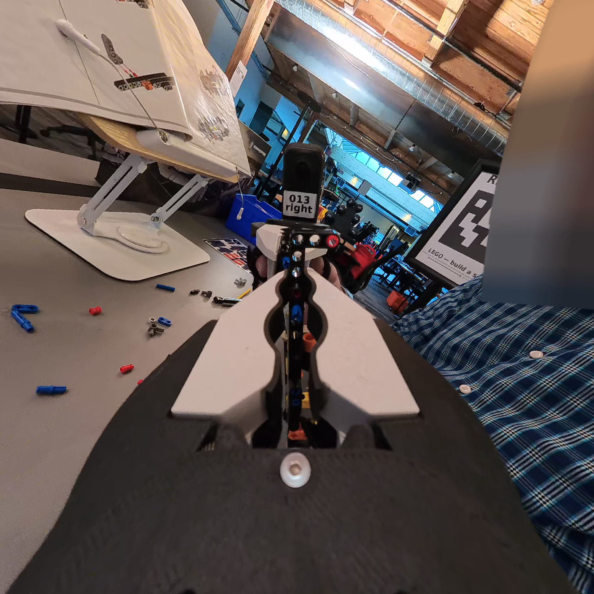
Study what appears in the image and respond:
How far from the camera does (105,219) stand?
41.3 centimetres

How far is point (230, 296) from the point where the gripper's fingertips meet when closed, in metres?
0.314

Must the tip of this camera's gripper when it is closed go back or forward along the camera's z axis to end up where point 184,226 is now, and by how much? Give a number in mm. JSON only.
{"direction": "forward", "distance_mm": 434}

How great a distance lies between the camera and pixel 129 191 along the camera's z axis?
0.516 m

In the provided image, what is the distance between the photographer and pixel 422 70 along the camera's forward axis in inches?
125.80

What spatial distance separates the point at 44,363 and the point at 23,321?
4.4 cm

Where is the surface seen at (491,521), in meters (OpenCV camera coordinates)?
(0.035, 0.041, 0.045)

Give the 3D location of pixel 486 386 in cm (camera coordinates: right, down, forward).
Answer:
(19.5, 9.2, 25.7)

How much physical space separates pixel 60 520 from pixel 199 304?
34.6 centimetres

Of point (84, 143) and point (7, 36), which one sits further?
point (84, 143)

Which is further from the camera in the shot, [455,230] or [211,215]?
[211,215]

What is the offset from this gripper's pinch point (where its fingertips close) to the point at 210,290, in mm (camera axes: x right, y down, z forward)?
(-140, 5, 251)

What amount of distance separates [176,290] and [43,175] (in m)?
0.324

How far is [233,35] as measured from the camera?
4868 mm

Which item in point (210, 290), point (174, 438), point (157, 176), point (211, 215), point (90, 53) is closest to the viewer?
point (174, 438)

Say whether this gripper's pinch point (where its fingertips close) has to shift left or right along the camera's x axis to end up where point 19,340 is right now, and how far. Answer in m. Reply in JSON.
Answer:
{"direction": "left", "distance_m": 0.224}

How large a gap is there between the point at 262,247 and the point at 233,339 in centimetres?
12.3

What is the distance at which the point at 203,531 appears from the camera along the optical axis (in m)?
0.042

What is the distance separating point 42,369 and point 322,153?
31.5cm

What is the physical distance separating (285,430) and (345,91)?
16.532ft

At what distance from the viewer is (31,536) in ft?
0.428

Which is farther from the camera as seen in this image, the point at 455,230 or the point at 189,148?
the point at 455,230

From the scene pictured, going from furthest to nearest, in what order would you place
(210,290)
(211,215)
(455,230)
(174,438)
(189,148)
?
(211,215)
(455,230)
(210,290)
(189,148)
(174,438)

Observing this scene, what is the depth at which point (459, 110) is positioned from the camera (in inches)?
125.08

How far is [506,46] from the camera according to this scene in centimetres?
292.2

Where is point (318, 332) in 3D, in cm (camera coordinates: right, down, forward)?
(0.9, 1.5, 10.2)

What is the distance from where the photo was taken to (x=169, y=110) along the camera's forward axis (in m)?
0.273
